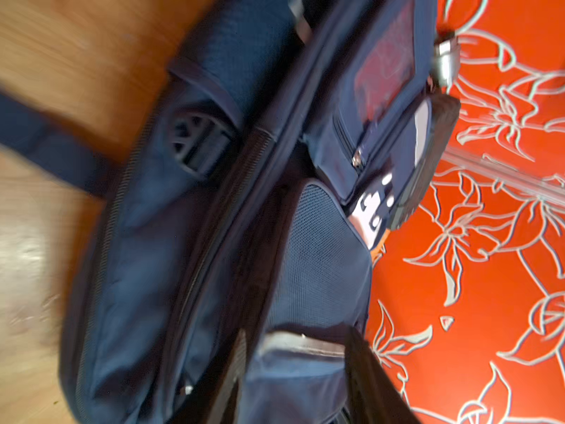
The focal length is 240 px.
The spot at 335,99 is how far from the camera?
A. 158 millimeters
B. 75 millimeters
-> A
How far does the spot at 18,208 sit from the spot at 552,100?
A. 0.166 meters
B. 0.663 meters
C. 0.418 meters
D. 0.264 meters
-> B
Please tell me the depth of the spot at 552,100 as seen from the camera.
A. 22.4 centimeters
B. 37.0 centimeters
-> B
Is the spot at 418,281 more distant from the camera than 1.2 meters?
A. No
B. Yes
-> A
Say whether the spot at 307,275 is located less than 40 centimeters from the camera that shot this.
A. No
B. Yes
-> B
